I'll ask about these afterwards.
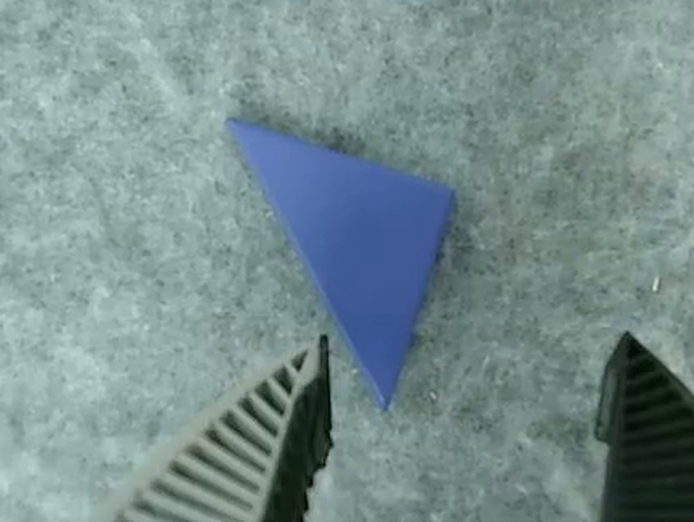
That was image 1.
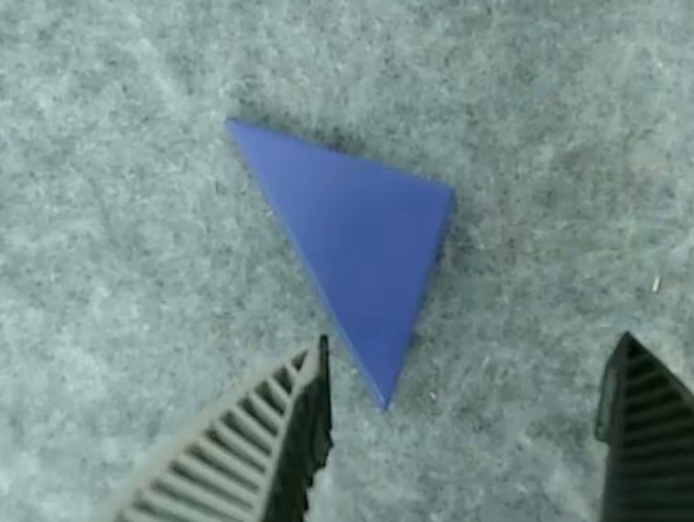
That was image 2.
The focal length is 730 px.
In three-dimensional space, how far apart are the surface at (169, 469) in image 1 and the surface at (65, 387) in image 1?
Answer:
They're about 70 millimeters apart.
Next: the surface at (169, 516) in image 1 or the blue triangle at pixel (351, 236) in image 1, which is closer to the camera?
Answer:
The surface at (169, 516) in image 1 is nearer the lens.
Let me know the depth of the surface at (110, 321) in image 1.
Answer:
Maybe 155 millimeters.
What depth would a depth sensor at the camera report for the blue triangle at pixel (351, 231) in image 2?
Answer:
Depth: 146 millimeters.
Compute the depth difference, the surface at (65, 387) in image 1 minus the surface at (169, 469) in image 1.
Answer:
Approximately 60 millimeters.
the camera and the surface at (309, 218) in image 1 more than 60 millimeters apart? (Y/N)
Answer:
Y
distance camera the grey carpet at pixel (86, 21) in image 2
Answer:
The camera is 154 millimeters from the grey carpet at pixel (86, 21) in image 2.
